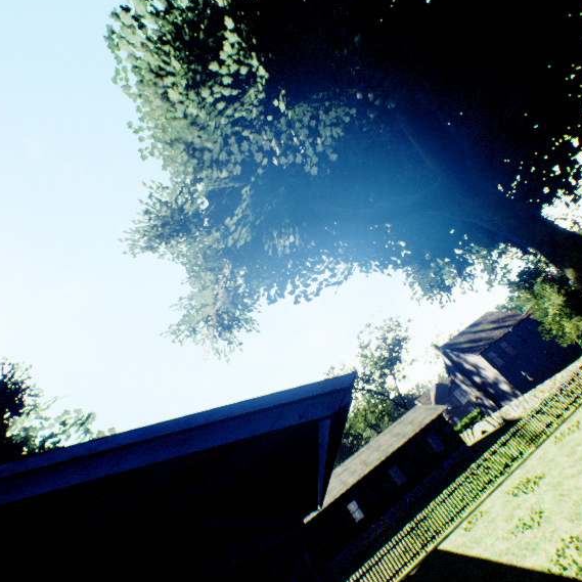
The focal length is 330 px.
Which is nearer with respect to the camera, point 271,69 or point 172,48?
point 271,69

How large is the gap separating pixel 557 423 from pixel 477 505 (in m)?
7.15

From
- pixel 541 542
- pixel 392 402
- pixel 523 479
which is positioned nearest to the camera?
pixel 541 542

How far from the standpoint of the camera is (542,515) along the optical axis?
1084 cm

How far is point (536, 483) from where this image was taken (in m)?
13.4

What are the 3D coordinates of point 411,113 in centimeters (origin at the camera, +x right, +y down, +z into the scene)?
(578, -852, 1519)

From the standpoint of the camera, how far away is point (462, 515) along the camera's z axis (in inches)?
681

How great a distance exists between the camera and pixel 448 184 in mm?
18414

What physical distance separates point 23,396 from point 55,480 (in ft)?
60.9

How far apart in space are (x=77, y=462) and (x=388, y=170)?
2562 cm

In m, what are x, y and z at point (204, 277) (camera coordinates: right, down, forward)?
(-5.46, -0.88, 20.85)

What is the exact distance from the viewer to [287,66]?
1270 cm

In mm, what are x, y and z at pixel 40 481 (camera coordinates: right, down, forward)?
(-1533, 1162, 2094)

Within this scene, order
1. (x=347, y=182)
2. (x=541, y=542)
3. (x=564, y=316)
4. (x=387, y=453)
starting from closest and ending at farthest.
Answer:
(x=541, y=542)
(x=564, y=316)
(x=347, y=182)
(x=387, y=453)

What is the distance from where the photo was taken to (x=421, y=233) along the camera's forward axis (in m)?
25.7

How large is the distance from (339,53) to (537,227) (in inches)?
552

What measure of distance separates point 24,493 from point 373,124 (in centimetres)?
1319

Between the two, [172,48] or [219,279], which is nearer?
[172,48]

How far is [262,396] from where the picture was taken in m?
2.20

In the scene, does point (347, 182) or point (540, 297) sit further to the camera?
point (347, 182)

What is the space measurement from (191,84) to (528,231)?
19.0 meters

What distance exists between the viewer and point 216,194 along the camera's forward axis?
19.6 m

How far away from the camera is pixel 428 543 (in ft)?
54.6
